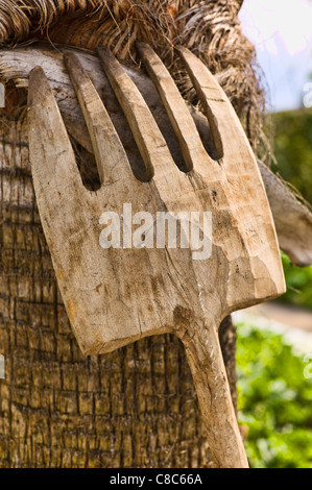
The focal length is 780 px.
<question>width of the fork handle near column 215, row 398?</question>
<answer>Close to 1.3 in.</answer>
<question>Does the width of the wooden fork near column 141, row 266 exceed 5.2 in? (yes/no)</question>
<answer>yes</answer>
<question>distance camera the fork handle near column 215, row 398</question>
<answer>Around 32.4 in.</answer>
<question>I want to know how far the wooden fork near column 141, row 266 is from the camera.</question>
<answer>The wooden fork near column 141, row 266 sits about 32.5 in away.</answer>
